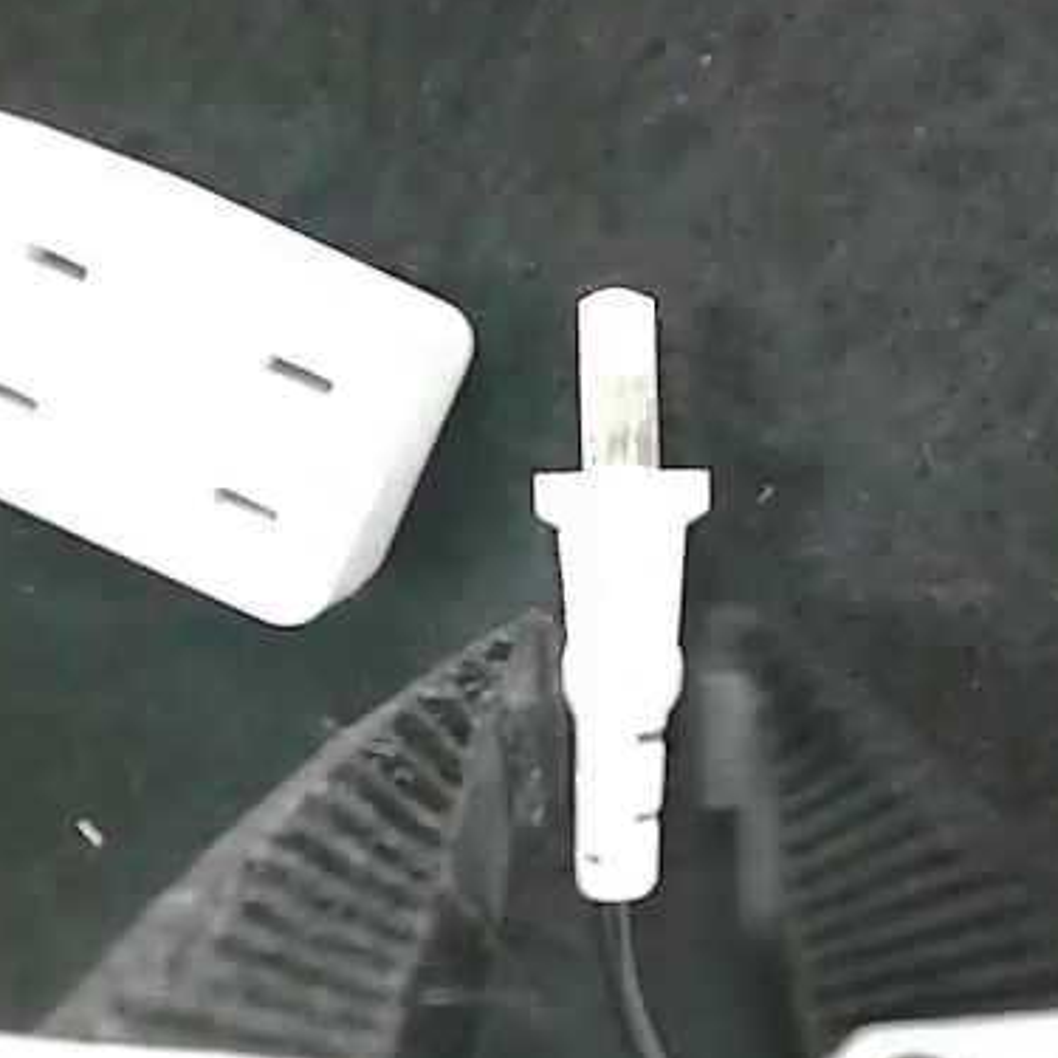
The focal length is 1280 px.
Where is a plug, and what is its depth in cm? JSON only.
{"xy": [610, 653], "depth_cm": 11.4}
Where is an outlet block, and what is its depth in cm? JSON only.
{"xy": [139, 354], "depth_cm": 10.6}
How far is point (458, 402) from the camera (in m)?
0.13
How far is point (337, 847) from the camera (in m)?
0.10
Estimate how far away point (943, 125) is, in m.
0.12
